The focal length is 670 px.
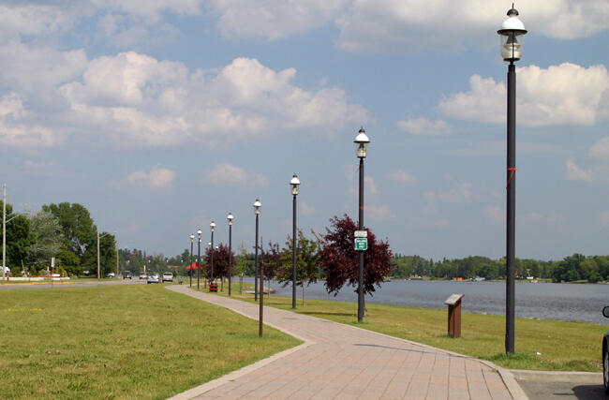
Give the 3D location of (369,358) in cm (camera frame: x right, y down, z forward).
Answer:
(119, 290, 1230)

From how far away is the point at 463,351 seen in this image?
46.5 ft

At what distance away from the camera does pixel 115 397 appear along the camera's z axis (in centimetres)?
825

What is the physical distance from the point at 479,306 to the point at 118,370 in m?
55.0

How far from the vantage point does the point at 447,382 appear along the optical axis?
966 centimetres

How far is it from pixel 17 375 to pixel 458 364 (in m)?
7.15

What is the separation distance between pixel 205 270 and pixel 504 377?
228 feet

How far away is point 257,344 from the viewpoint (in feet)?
46.3

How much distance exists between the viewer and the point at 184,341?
579 inches

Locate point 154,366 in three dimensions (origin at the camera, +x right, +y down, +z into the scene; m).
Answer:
(-2.43, 2.69, 10.84)

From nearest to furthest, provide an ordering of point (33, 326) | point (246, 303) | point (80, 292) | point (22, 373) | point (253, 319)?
1. point (22, 373)
2. point (33, 326)
3. point (253, 319)
4. point (246, 303)
5. point (80, 292)

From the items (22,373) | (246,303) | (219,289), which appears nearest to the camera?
(22,373)

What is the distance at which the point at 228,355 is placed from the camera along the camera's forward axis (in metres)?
12.3

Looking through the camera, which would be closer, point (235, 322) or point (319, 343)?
point (319, 343)

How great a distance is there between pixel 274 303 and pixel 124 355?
27.6 m

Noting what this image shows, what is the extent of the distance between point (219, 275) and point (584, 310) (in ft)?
119

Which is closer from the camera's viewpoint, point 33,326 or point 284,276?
point 33,326

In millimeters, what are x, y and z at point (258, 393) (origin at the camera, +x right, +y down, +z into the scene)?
(-580, 2425, 8398)

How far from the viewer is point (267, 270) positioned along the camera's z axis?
51.5 m

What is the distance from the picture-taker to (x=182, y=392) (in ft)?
28.0

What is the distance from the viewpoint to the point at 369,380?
9672mm

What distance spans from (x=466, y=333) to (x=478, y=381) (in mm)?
14931

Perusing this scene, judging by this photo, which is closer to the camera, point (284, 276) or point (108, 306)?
point (108, 306)
